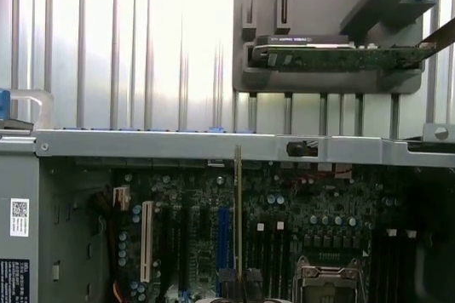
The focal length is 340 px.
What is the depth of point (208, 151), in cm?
21.4
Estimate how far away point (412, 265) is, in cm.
35.8
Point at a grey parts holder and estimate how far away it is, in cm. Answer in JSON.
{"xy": [362, 3], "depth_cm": 30.8}
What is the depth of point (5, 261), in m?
0.225
